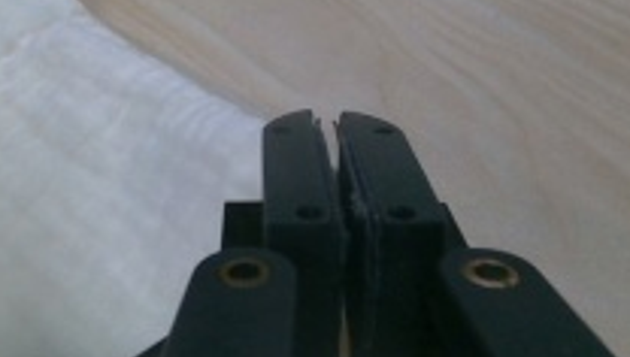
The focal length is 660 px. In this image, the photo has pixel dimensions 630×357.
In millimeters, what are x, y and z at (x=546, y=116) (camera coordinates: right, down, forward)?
(53, -15, 155)

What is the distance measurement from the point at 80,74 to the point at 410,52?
0.293ft

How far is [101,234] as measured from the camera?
151 mm

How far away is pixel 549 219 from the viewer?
142 mm

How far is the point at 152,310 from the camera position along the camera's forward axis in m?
0.14

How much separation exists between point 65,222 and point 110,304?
0.03 m

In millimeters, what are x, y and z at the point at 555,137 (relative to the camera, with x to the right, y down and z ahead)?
(54, -9, 152)

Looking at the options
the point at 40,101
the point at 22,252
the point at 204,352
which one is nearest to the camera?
the point at 204,352

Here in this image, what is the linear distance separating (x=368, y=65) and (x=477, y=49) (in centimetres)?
2.7

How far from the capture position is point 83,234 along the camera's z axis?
0.498ft

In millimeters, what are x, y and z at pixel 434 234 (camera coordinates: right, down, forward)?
(13, 6, 77)

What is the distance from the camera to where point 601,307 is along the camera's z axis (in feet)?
0.43

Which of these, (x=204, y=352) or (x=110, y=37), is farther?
(x=110, y=37)

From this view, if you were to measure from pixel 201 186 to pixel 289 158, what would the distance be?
0.07 meters

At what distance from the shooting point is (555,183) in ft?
0.48

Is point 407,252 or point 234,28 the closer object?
point 407,252

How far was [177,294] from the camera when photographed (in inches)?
5.28

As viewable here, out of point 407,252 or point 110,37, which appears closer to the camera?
point 407,252

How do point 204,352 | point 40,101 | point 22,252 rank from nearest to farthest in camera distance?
point 204,352 → point 22,252 → point 40,101

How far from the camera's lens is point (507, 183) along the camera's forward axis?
0.15m

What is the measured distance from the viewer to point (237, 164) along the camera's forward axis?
15.5 cm
